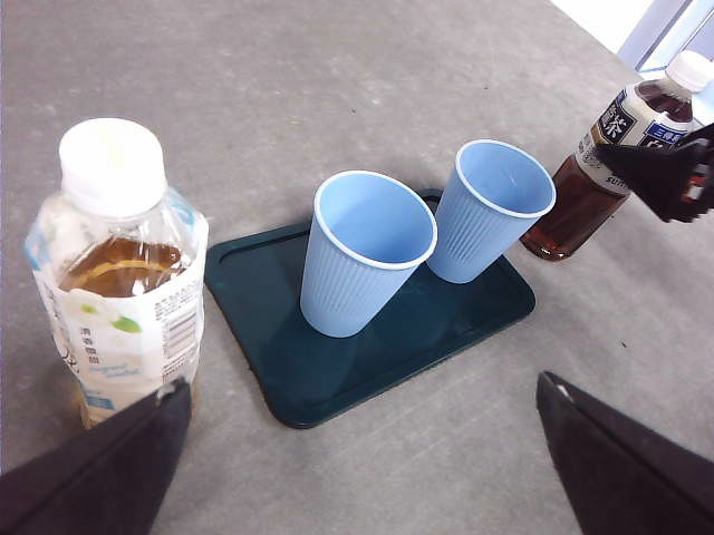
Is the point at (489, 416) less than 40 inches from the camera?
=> Yes.
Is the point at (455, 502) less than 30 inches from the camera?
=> Yes.
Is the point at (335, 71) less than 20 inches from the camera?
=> No.
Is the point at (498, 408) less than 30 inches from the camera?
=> Yes.
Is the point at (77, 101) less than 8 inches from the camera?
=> No.
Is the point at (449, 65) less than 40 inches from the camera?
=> Yes.
